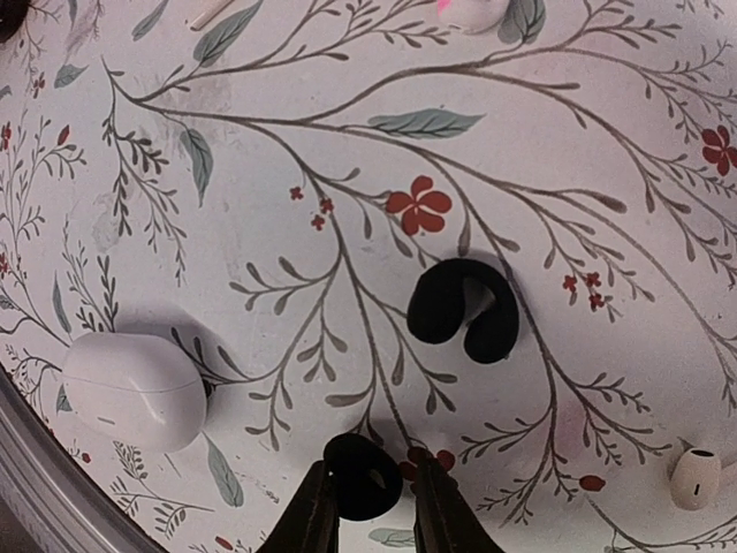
Question: Tell me how far into the scene the surface at (298, 423) sits, measured from the camera.
(A) 0.06 metres
(B) 0.11 metres
Answer: B

Question: Seen from the camera, which is farther off, the surface at (138, 131) or the surface at (332, 495)?
(A) the surface at (332, 495)
(B) the surface at (138, 131)
Answer: B

Question: What's the camera depth reading for the surface at (609, 516)?
(A) 0.09 metres
(B) 0.06 metres
Answer: A

